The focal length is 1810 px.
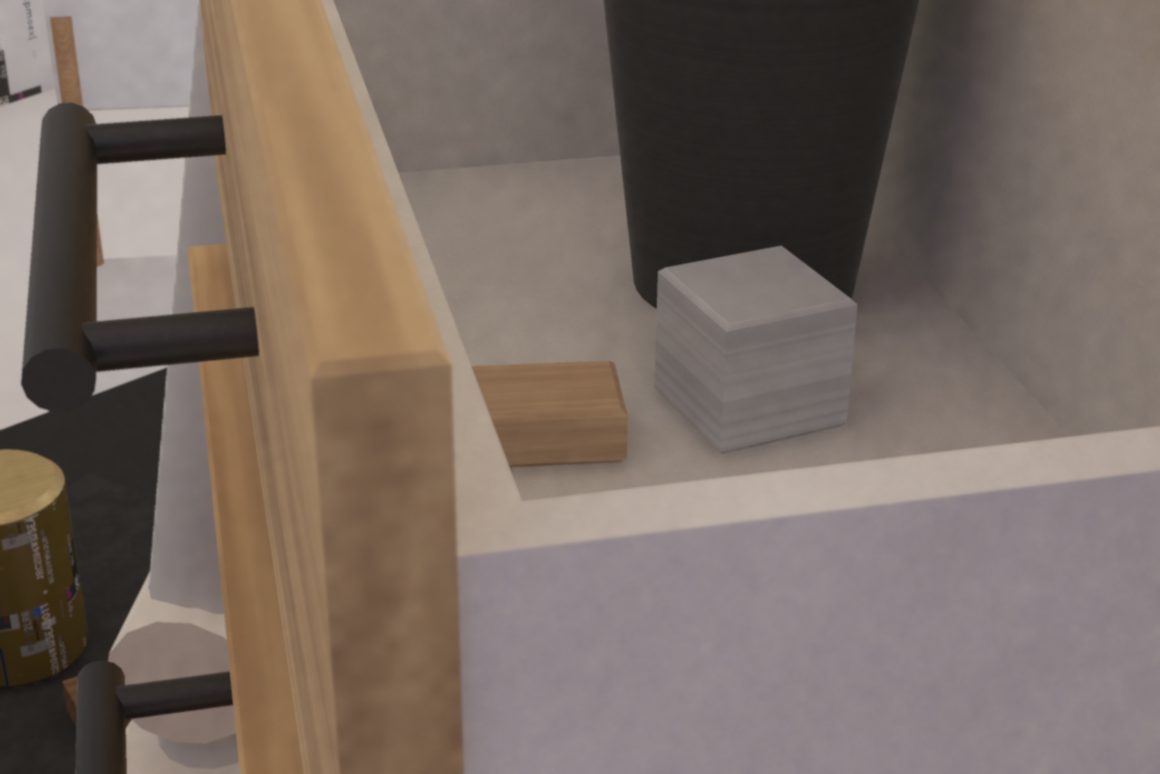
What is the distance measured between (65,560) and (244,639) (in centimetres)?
65.3

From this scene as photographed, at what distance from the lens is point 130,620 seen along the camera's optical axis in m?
0.831

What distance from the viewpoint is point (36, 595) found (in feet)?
3.113

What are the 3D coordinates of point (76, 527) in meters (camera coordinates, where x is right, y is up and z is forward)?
(-0.308, -0.086, 1.110)

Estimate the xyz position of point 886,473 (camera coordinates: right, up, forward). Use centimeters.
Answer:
(3.1, -0.9, 18.0)

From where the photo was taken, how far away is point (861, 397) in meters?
0.386

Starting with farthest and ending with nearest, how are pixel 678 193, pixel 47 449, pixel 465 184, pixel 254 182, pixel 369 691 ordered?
pixel 47 449, pixel 465 184, pixel 678 193, pixel 254 182, pixel 369 691

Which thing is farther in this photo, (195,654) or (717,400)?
(195,654)

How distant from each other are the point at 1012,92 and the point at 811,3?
49 millimetres

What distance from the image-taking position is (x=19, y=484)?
94.6cm

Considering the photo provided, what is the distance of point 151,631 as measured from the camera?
0.813 meters

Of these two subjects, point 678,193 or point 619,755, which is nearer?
point 619,755

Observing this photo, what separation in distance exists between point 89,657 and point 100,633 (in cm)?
2.2

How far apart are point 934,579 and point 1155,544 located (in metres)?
0.024

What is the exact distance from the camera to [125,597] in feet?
3.432

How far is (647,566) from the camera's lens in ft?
0.566

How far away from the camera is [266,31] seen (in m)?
0.231
